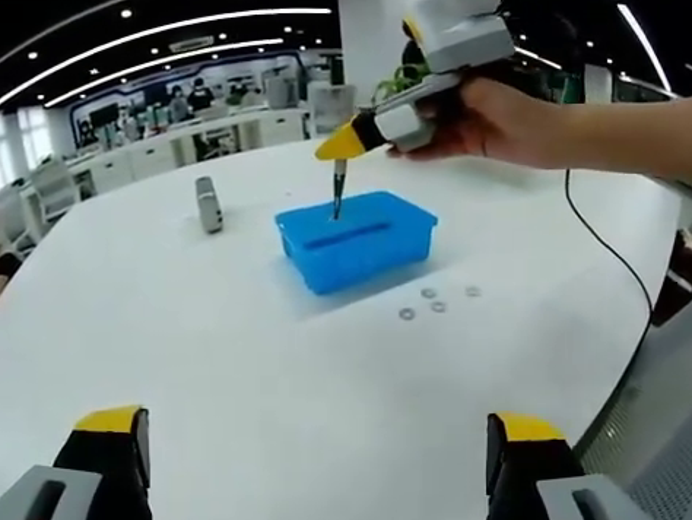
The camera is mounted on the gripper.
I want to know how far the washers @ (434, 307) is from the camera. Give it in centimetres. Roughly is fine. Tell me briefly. The depth is 30 cm.
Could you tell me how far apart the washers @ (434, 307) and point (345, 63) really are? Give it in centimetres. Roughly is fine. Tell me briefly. Roughly 381 cm.
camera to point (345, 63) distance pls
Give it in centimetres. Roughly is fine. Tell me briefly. I'd say 322 cm.
